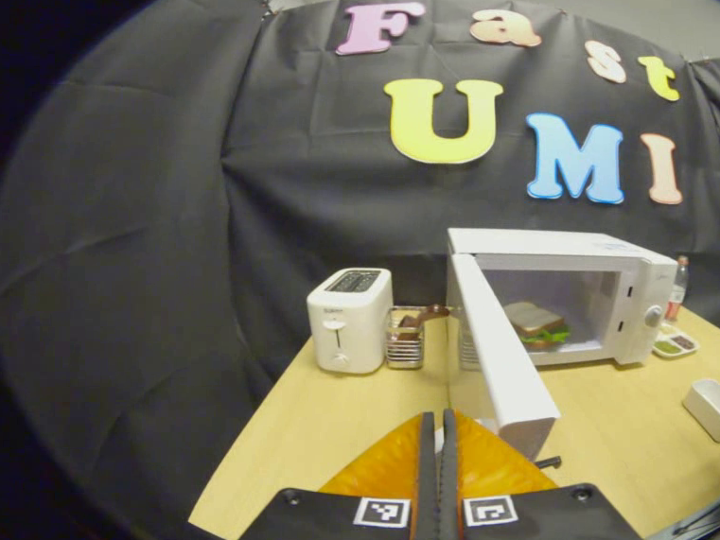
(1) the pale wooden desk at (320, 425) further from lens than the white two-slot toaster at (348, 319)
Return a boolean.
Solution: False
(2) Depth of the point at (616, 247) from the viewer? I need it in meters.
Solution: Approximately 0.439 m.
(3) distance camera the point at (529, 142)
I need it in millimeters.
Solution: Around 710 mm.
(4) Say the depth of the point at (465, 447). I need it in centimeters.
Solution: The point at (465, 447) sits about 9.4 cm away.
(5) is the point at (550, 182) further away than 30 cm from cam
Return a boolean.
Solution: True
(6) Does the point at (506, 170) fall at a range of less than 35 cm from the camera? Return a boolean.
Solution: False
